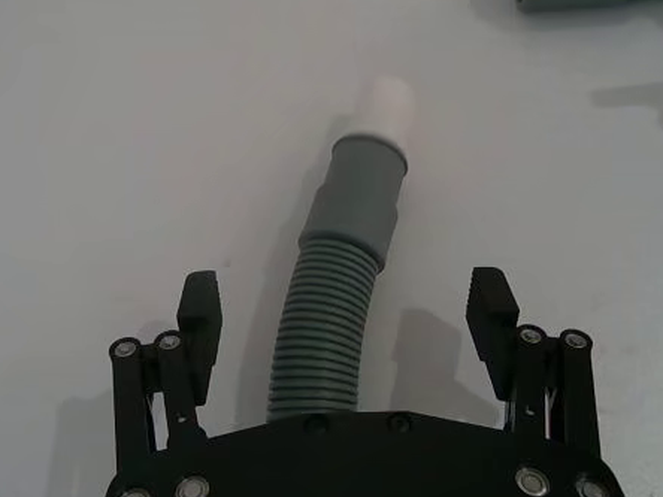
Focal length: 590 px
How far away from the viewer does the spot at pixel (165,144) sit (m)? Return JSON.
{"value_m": 0.226}
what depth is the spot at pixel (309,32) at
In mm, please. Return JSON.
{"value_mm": 243}
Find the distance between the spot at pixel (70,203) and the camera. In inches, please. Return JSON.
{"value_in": 8.6}
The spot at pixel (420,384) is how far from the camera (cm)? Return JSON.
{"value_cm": 16.9}
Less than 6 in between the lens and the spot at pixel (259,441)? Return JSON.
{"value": true}
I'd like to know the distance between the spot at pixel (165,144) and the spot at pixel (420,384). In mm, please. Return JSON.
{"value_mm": 133}
